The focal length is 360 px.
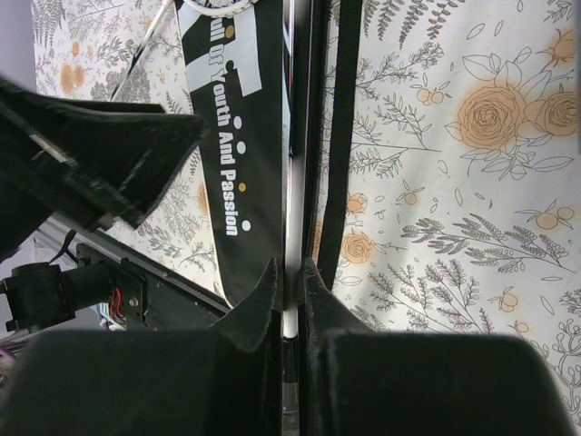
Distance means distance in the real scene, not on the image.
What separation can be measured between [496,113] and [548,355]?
0.168 metres

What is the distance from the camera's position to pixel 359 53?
0.923 ft

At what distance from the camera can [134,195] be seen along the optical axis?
0.683ft

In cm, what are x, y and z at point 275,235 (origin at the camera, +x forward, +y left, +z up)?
(34.0, 1.8, -1.3)

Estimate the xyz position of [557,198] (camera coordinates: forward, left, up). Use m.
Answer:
(0.222, -0.167, 0.015)

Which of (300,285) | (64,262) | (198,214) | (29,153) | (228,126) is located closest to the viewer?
(300,285)

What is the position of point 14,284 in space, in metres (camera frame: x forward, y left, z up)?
(0.443, 0.352, -0.079)

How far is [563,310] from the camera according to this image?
230 mm

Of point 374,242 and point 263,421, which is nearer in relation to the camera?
point 263,421

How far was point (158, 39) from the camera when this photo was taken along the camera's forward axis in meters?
0.418

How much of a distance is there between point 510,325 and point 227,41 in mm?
341

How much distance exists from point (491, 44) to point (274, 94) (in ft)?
0.556

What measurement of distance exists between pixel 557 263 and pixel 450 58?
155mm

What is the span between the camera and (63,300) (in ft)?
1.584

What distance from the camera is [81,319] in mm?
664

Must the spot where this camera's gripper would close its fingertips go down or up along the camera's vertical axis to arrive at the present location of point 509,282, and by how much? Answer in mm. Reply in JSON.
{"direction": "down", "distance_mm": 23}

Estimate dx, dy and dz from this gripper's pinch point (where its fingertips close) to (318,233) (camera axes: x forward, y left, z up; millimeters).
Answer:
(181, -24, 8)

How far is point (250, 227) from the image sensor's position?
14.05 inches

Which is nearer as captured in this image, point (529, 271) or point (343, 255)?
point (529, 271)

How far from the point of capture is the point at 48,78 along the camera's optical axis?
597 mm

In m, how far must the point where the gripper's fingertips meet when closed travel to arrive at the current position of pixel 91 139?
0.128

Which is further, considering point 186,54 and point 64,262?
point 64,262

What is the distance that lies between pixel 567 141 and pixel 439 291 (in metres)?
0.131

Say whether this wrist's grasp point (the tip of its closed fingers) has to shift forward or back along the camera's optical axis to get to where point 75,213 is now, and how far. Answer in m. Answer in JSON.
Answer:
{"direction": "forward", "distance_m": 0.046}

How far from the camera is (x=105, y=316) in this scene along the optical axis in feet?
1.982

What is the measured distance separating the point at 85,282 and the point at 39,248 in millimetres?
306

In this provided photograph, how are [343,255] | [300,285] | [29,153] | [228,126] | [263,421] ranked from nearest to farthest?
[263,421]
[300,285]
[29,153]
[343,255]
[228,126]
